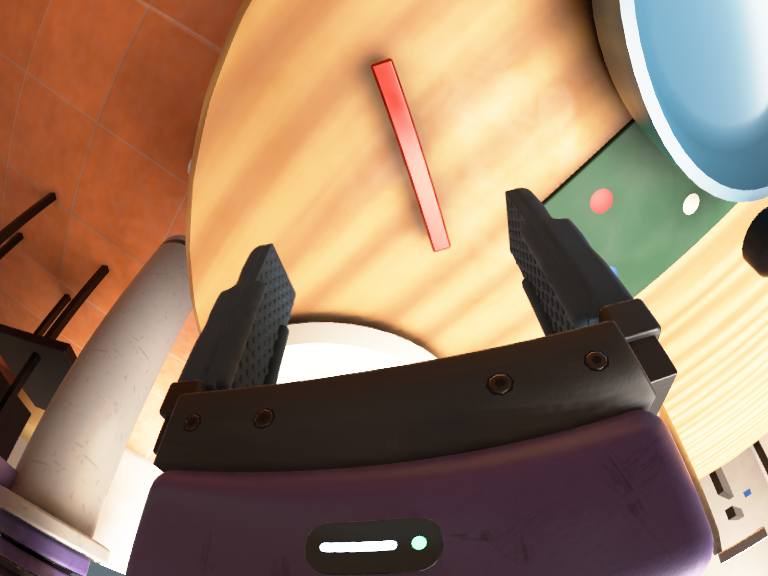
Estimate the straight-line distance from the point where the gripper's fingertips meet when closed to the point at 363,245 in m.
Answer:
0.145

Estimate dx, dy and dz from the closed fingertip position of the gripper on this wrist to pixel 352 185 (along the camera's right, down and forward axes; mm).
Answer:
(-26, -56, 112)

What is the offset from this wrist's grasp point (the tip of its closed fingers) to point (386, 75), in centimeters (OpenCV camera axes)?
(-0.2, -10.8, 4.7)

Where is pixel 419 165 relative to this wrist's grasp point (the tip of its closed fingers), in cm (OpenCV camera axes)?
(1.9, -6.2, 8.2)

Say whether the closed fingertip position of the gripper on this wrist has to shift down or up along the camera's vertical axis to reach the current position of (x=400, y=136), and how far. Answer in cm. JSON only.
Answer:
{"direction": "up", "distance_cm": 7.7}

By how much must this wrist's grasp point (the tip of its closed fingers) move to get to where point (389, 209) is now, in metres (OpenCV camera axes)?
(0.000, -0.041, 0.124)

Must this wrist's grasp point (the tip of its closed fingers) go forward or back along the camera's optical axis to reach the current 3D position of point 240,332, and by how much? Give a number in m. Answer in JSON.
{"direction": "back", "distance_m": 0.044}

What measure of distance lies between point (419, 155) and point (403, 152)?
1.0cm

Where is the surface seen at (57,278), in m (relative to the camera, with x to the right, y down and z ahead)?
(-1.422, -0.041, 1.215)

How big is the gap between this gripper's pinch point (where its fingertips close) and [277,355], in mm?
63

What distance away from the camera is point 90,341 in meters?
0.395

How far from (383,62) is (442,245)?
134 millimetres

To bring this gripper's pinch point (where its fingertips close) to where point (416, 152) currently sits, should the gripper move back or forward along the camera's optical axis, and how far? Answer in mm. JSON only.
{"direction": "forward", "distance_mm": 77}

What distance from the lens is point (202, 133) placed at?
23.5cm

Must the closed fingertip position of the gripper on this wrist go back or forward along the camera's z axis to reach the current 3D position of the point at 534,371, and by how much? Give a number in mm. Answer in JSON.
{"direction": "back", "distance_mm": 93}

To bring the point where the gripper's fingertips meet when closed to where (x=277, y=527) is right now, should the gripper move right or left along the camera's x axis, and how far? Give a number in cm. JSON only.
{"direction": "left", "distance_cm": 1.9}

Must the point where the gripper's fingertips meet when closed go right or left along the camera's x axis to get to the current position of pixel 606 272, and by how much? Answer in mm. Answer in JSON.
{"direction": "right", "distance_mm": 54}

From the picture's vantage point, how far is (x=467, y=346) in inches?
14.36

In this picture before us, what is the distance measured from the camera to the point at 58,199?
39.44 inches
